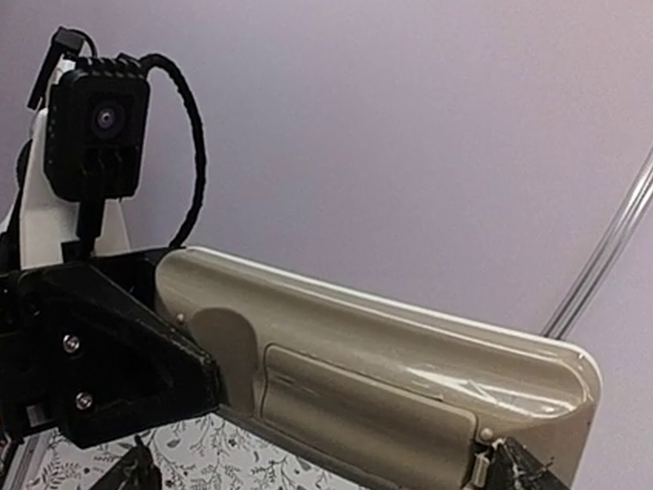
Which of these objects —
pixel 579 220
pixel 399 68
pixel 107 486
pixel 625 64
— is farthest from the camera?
pixel 579 220

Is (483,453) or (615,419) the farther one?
(615,419)

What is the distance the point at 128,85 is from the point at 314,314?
11.5 cm

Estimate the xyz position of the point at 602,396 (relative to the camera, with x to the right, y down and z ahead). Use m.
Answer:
(0.433, 0.244, 0.731)

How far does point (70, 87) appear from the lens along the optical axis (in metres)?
0.163

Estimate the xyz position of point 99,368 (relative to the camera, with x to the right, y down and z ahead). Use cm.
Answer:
(-7.6, 4.3, 16.4)

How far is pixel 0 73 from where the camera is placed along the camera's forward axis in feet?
1.822

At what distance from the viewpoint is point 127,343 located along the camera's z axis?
14.7cm

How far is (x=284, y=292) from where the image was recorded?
0.425 feet

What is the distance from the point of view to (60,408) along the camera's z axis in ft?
0.544

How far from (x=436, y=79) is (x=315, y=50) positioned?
169mm

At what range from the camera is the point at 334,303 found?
122 millimetres

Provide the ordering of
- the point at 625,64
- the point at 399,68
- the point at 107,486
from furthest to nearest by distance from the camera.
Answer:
the point at 625,64, the point at 399,68, the point at 107,486

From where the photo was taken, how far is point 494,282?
2.679ft

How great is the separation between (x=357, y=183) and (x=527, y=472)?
25.21 inches

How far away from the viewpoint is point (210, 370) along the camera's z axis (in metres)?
0.134

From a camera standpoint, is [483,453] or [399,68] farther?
[399,68]

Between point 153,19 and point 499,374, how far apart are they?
61.1cm

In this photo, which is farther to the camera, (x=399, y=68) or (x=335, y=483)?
(x=335, y=483)

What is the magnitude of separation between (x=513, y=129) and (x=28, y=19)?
2.226 ft

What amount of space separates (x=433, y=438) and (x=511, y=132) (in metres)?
0.697

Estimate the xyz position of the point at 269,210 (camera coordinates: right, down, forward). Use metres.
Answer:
(-0.076, -0.045, 0.700)

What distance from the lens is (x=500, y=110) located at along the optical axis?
0.706 metres
